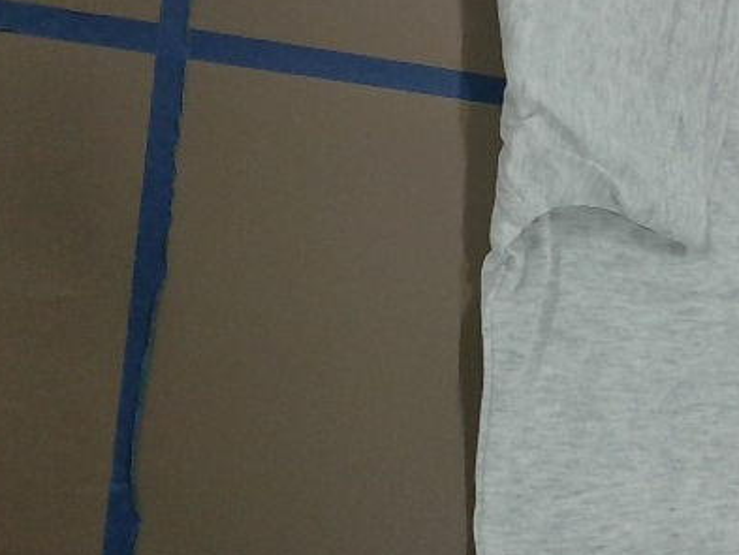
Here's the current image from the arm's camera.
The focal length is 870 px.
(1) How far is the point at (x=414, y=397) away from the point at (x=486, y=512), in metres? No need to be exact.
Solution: 0.04 m
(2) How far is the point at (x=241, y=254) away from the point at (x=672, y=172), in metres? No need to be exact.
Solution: 0.15 m
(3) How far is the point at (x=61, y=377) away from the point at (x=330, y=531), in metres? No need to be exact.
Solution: 0.09 m
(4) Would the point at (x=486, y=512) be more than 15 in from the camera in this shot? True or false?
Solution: false
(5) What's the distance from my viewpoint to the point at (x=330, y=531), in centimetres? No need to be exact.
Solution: 27 cm
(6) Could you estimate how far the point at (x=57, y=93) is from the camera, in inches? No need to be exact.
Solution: 10 in
